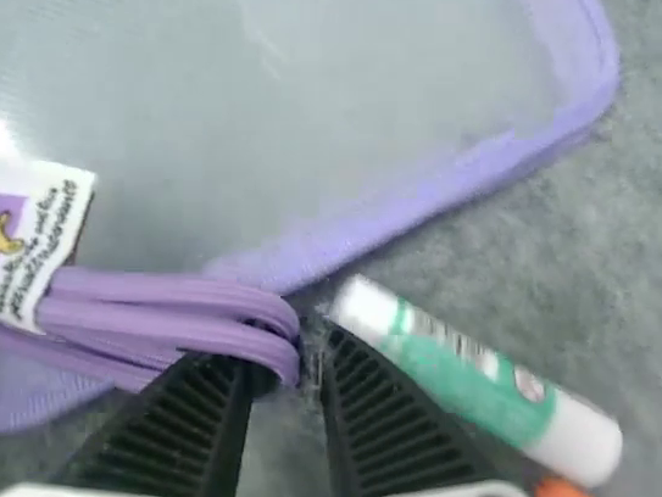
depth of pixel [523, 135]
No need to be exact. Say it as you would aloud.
One hundred eighty-nine millimetres
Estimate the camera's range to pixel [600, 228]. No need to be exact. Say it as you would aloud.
One hundred eighty-six millimetres
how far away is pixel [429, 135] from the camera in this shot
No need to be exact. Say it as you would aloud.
One hundred eighty-two millimetres
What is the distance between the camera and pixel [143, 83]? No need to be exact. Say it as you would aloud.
One hundred sixty-six millimetres
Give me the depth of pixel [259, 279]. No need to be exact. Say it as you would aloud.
One hundred fifty-nine millimetres
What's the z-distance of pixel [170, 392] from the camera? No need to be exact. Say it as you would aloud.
Ninety-eight millimetres
